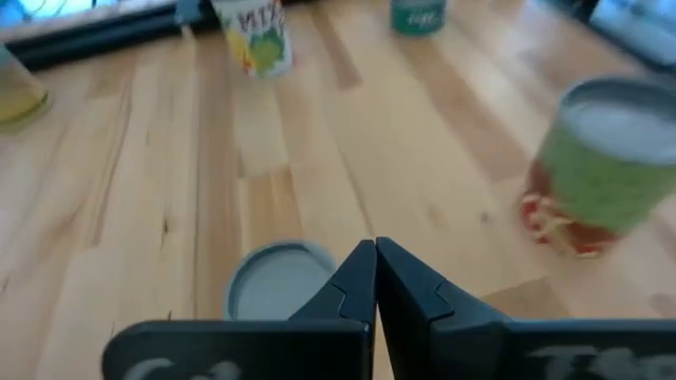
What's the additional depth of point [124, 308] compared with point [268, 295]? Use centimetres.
3.6cm
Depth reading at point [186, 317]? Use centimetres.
21.4cm
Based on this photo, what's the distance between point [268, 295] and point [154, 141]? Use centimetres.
22.2cm
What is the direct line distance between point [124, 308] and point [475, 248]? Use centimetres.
23.2cm
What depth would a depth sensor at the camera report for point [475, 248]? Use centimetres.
21.6cm
